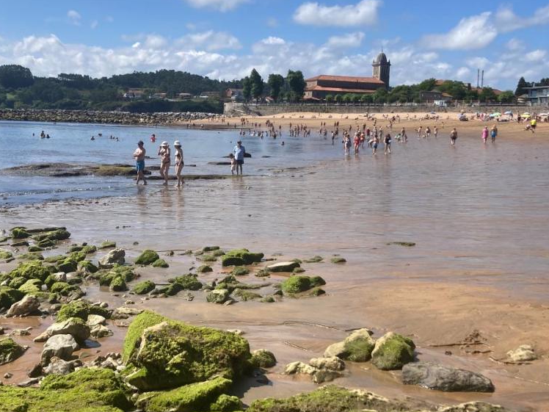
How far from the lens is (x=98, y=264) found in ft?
38.8

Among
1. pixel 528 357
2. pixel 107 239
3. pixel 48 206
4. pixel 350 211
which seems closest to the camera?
pixel 528 357

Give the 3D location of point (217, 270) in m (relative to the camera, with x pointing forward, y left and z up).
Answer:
(11.27, 1.14, -1.28)

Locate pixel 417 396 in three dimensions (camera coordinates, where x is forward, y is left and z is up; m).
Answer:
(5.70, -1.38, -1.85)

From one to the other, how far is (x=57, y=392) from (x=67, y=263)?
697 centimetres

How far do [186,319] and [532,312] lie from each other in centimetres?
483

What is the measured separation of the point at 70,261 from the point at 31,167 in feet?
85.8

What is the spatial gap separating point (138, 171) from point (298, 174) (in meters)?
10.0

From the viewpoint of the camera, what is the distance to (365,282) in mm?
10007

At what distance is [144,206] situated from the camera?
2092cm

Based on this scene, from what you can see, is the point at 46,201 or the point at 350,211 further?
the point at 46,201

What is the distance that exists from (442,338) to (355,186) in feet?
60.3

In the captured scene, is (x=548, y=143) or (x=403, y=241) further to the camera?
(x=548, y=143)

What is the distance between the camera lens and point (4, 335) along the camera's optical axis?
7810 mm

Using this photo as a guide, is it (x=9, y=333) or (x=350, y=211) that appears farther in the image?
(x=350, y=211)

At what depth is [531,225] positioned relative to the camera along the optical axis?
14840 millimetres

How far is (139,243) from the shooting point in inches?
559

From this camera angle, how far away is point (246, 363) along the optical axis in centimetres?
603

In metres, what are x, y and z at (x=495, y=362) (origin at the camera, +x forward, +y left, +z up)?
(6.73, -2.48, -1.77)

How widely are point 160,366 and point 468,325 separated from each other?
4268mm

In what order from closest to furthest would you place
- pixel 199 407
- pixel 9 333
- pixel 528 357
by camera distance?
pixel 199 407 → pixel 528 357 → pixel 9 333

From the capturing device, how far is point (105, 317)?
328 inches

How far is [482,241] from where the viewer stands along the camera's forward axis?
13055mm
